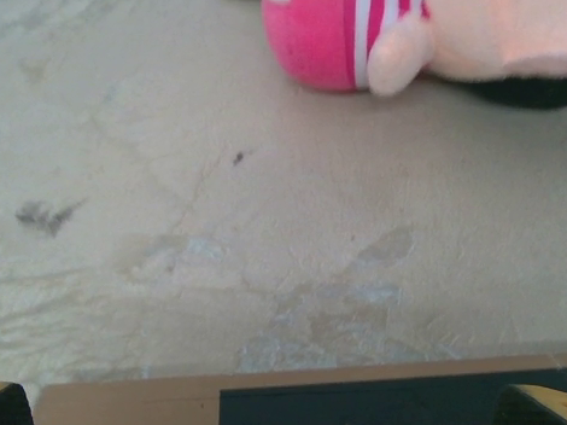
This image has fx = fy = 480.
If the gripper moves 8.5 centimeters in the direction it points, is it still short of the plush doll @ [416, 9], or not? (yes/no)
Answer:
yes
